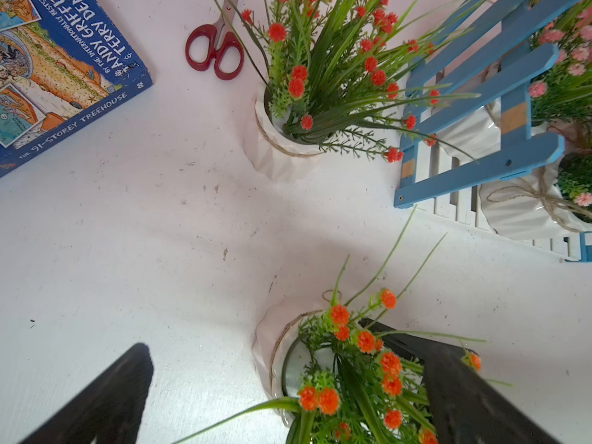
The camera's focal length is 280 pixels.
The horizontal and vertical correction to target the pink plant located at column 537, row 88 is 0.195 m right and 0.065 m up.
Measured at the fingertips, my distance to the blue book located at column 10, row 62 is 0.318 m.
Looking down the gripper's axis, the fingertips are behind the pink plant located at column 537, row 88 by 0.164 m.
